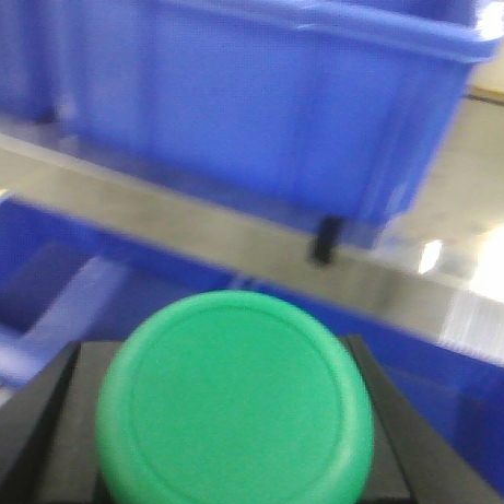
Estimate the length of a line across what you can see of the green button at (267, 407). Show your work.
Physical span: about 4.2 cm
Endpoints: (97, 407), (371, 407)
Span in pixels = 371 - 97 = 274 px
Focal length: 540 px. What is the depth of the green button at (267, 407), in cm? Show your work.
Depth = focal length * physical span / span in pixels = 540 * 4.2 / 274 = 8.3 cm
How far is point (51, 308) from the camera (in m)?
1.02
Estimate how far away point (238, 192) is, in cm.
44.6
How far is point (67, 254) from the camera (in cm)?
113.4
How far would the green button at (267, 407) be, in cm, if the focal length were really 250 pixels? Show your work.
Depth = focal length * physical span / span in pixels = 250 * 4.2 / 274 = 3.8 cm
